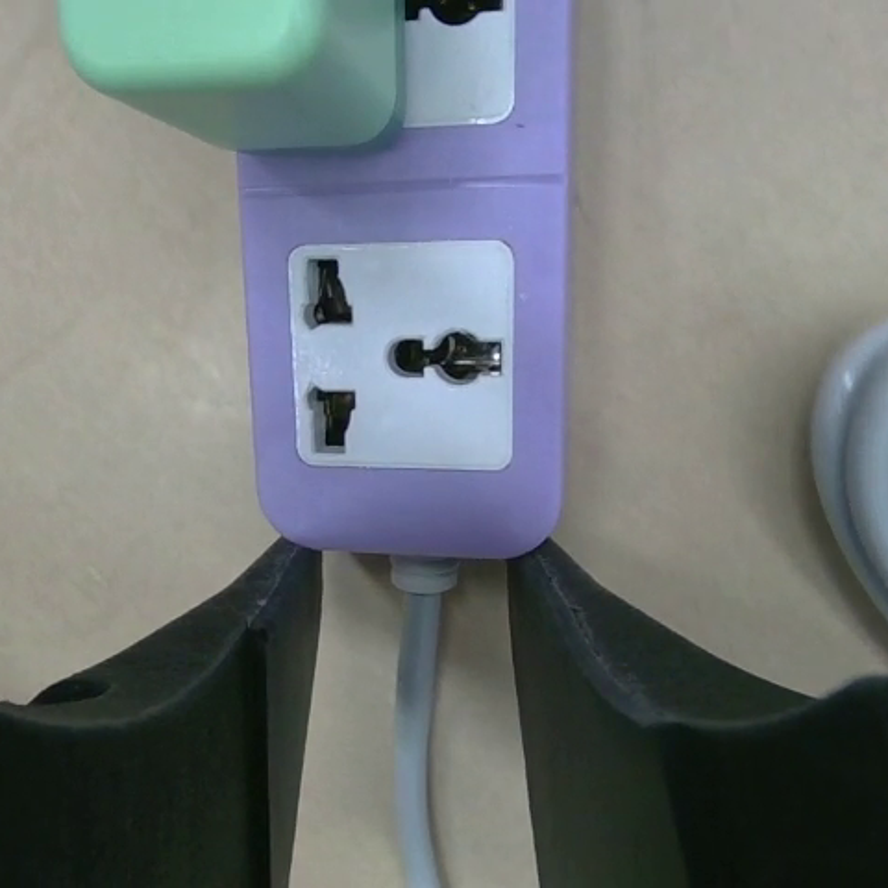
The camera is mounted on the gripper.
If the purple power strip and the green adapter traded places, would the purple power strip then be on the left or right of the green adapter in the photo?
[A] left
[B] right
A
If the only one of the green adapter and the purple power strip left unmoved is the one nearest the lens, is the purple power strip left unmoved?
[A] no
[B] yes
A
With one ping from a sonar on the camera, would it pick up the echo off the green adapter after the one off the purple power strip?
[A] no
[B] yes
A
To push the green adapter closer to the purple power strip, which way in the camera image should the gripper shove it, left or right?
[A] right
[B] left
A
